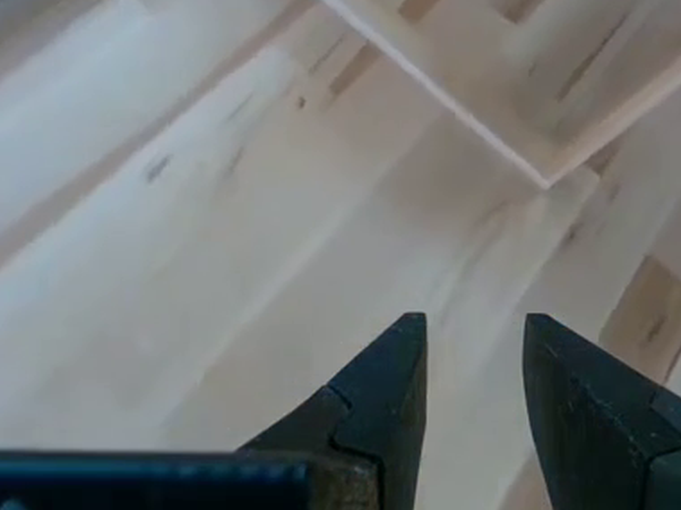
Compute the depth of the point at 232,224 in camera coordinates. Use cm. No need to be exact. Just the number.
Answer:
27
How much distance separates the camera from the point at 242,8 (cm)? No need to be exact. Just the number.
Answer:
30
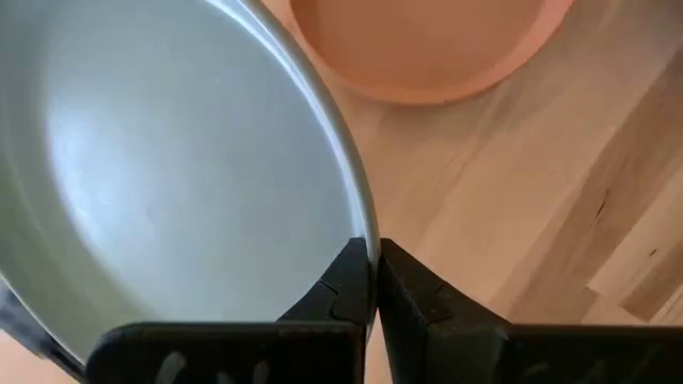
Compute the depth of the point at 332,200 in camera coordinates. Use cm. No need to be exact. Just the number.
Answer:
10
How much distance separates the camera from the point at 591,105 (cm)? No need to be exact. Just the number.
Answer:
22
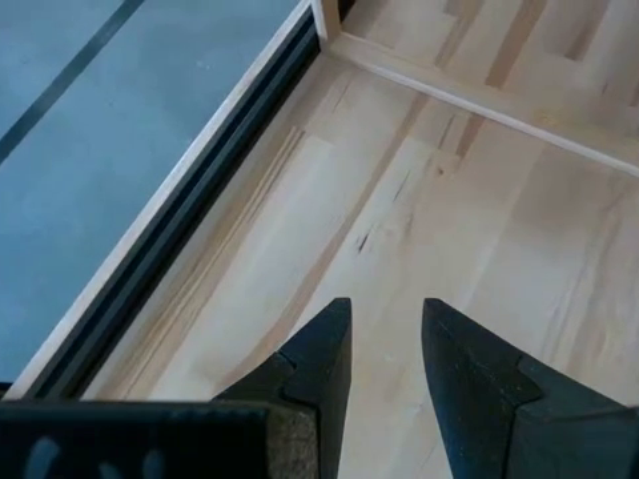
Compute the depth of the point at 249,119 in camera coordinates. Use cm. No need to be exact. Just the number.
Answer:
31
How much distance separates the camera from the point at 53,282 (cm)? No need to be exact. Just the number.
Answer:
130
